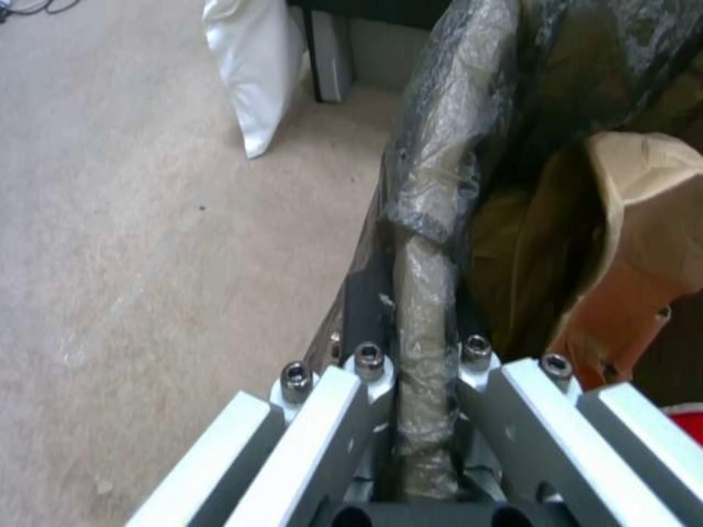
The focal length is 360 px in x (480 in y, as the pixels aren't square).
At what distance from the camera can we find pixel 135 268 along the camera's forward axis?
2.218 ft

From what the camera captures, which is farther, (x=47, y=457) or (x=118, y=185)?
(x=118, y=185)

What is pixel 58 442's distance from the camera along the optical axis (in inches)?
20.58

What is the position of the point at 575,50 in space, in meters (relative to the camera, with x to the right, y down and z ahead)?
(0.081, -0.058, 0.128)

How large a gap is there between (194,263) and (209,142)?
289mm

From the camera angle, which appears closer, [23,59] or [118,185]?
[118,185]

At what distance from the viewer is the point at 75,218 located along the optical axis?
764 millimetres

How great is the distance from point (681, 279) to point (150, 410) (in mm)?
603

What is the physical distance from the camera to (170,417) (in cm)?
52.5

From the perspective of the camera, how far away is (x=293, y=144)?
2.664 ft

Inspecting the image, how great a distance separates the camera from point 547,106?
143mm

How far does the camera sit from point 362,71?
2.948 ft

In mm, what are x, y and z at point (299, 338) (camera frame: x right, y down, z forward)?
(-78, 86, 562)

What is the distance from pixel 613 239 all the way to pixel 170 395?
57.3cm

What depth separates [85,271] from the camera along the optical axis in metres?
0.685

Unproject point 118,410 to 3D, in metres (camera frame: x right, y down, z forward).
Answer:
(-0.349, 0.166, 0.538)

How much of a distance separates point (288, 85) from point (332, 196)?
22.4 centimetres

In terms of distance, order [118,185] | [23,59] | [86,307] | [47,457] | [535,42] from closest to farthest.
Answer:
[535,42]
[47,457]
[86,307]
[118,185]
[23,59]

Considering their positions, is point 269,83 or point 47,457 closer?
point 47,457

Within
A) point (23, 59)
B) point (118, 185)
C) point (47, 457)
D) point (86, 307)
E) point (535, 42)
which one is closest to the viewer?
point (535, 42)

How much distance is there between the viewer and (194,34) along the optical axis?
1166 mm

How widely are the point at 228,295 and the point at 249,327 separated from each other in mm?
71

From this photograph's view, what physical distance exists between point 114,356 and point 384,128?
0.620 meters
